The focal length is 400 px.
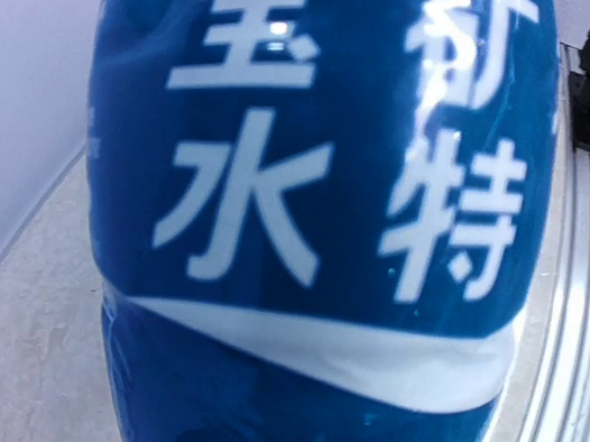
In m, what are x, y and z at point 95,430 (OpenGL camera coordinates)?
(-0.212, -0.224, -0.345)

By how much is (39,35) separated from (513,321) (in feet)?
2.408

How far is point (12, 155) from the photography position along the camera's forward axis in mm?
497

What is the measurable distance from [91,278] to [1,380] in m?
0.192

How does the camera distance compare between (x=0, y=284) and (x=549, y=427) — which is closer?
(x=549, y=427)

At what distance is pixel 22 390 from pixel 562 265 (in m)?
0.661

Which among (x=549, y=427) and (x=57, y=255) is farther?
(x=57, y=255)

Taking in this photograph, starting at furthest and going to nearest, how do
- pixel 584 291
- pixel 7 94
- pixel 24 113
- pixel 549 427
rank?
pixel 24 113
pixel 7 94
pixel 584 291
pixel 549 427

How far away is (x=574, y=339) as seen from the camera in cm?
33.5

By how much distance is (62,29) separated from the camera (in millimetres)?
503

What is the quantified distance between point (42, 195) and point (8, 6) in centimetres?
31.4

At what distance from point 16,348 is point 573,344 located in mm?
664

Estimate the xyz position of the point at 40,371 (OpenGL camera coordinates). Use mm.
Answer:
(-308, -183, -388)

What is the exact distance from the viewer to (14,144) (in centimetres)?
49.3

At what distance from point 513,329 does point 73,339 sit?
0.496 meters

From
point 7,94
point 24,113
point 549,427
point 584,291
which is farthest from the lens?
point 24,113

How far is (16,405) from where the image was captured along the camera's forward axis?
14.32 inches

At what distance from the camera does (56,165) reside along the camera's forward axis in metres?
0.582

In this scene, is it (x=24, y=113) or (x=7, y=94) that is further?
(x=24, y=113)

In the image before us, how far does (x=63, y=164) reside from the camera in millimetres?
594

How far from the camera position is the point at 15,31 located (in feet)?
1.411

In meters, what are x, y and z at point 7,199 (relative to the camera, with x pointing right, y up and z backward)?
(-0.451, 0.038, -0.508)

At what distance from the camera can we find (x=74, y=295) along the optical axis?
44.4 centimetres
